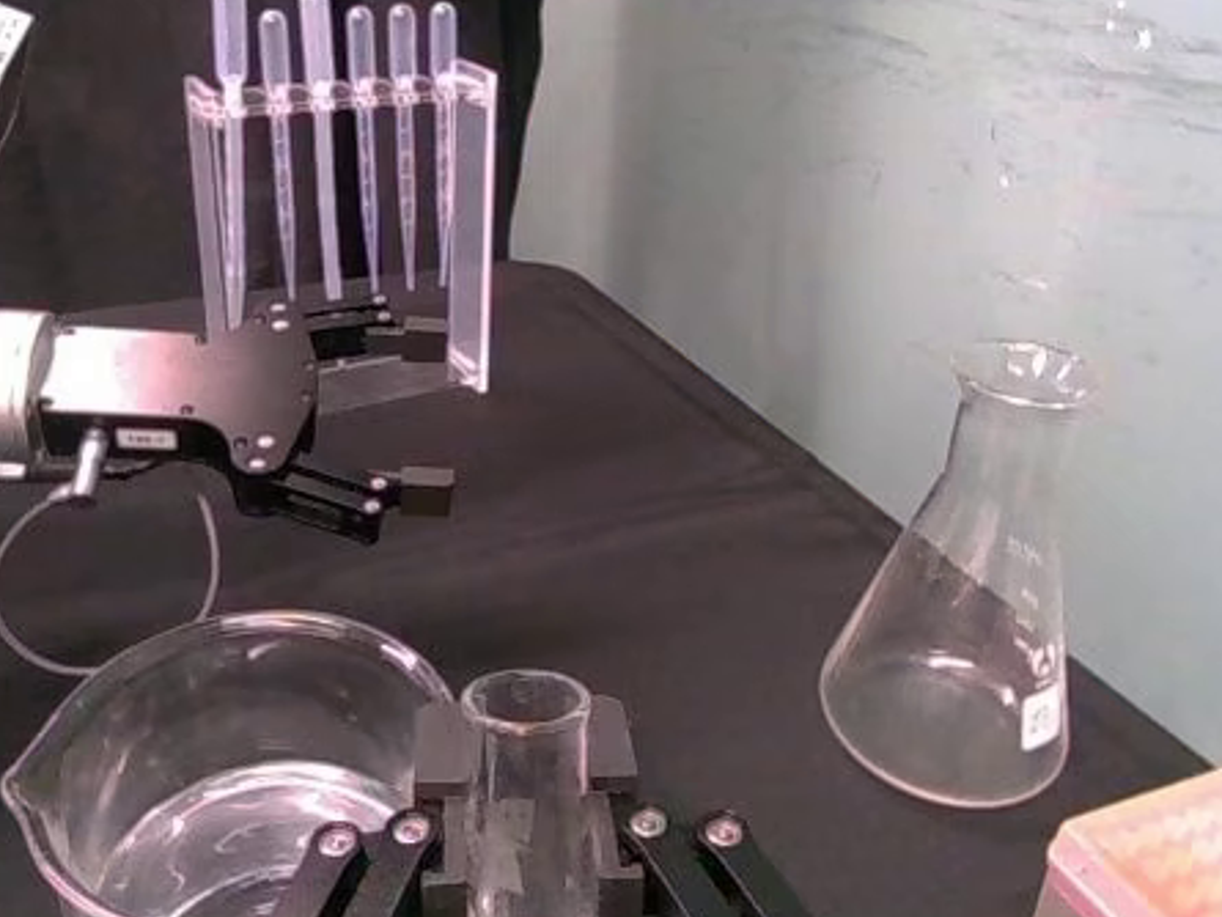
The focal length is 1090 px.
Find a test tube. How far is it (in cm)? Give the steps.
Pixel: (528, 781)
Endpoints: (467, 813), (588, 811)
Apparent span = sqrt((588 - 467)^2 + (813 - 811)^2) = 121 px
Physical span: about 1.7 cm
Depth = focal length * physical span / apparent span = 1090 * 1.7 / 121 = 15.3 cm
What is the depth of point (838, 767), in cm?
38.6
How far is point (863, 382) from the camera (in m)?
0.949
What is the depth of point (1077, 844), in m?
0.291
